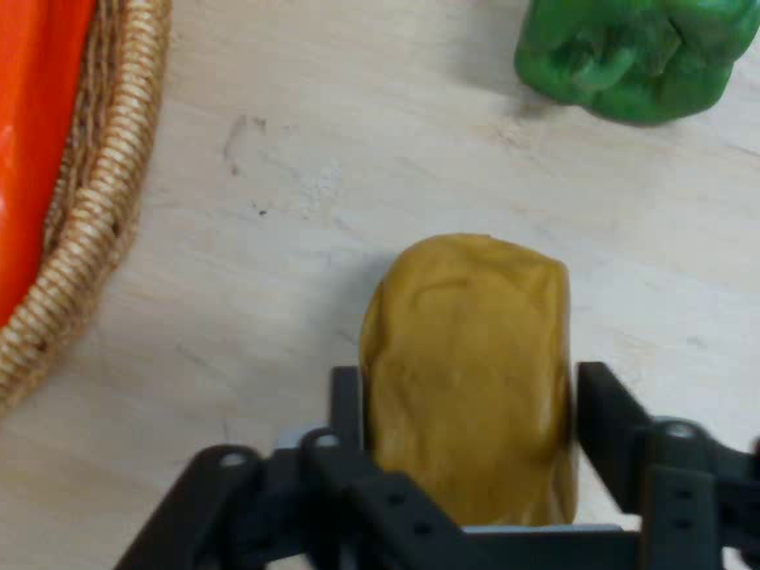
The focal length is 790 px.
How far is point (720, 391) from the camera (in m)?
0.243
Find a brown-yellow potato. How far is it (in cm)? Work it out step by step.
Location: (470, 366)
Edge pixels: (363, 384), (570, 376)
Apparent size = sqrt((570 - 363)^2 + (384 - 376)^2) = 207 px
Real size ≈ 4.8 cm
Distance from the camera = focal length * real size / apparent size = 790 * 4.8 / 207 = 18.3 cm
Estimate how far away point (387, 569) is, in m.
0.106
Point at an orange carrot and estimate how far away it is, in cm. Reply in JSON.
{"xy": [0, 157], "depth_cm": 22.2}
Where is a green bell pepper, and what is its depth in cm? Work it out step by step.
Location: (628, 51)
Edge pixels: (514, 63), (734, 63)
Apparent size = 734 - 514 = 220 px
Real size ≈ 6.5 cm
Distance from the camera = focal length * real size / apparent size = 790 * 6.5 / 220 = 23.3 cm
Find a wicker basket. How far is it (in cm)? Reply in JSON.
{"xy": [93, 211], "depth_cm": 18.7}
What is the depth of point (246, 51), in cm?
27.6
